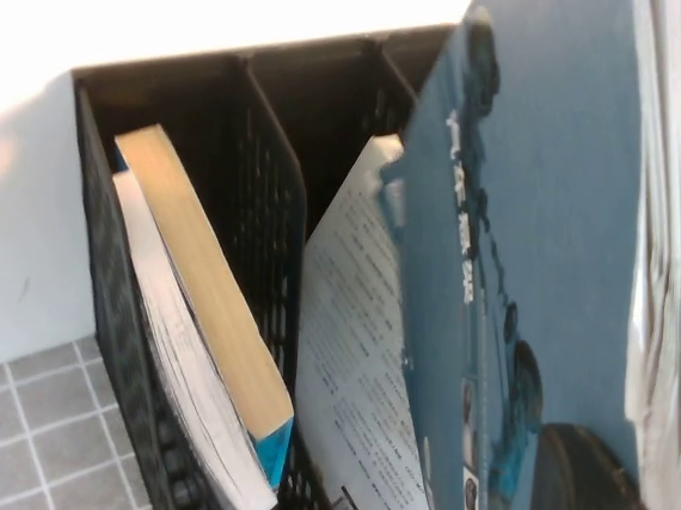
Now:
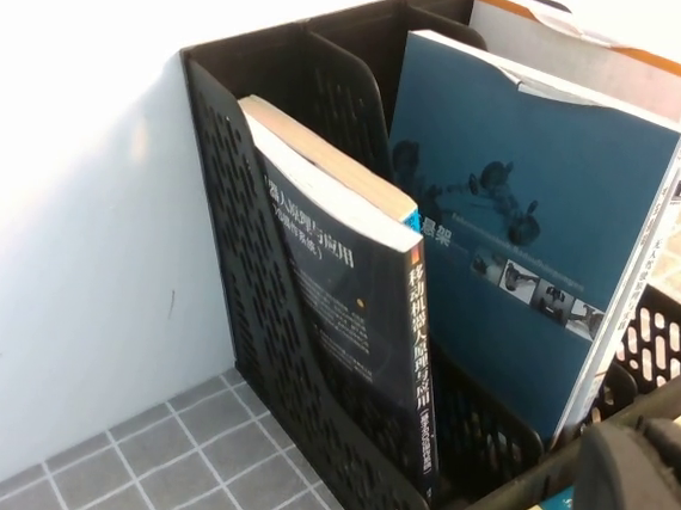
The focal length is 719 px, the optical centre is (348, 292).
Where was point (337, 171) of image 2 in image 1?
[216, 343]
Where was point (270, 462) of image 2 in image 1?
[102, 471]
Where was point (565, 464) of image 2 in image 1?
out of view
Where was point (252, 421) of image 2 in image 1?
[96, 413]
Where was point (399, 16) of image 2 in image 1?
[369, 56]
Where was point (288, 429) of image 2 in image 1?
[131, 437]
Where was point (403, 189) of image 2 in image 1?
[315, 247]
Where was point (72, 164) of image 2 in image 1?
out of view
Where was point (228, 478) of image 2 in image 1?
[53, 480]
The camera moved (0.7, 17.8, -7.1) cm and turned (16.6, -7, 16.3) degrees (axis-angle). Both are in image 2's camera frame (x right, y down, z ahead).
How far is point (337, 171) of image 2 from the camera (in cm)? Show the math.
In image 1: (216, 343)
Lens distortion: small
Without the rotation = (216, 343) rotated by (-16.6, 7, -16.3) degrees = (350, 584)
Parallax in y = 584 - 171 = 413 px
Pixels from centre = 584 - 292 = 292 px
Depth = (focal length * move down - pixels from centre * move ahead) / parallax = (719 * 17.8 - 292 * (-7.1)) / 413 = (12798.2 - (-2073.2)) / 413 = 14871.4 / 413 = 36.0 cm
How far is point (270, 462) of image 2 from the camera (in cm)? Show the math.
In image 1: (102, 471)
Lens distortion: small
Without the rotation = (102, 471) rotated by (-16.6, 7, -16.3) degrees = (266, 764)
Parallax in y = 764 - 462 = 302 px
Pixels from centre = 764 - 292 = 472 px
Depth = (focal length * move down - pixels from centre * move ahead) / parallax = (719 * 17.8 - 472 * (-7.1)) / 302 = (12798.2 - (-3351.2)) / 302 = 16149.4 / 302 = 53.5 cm
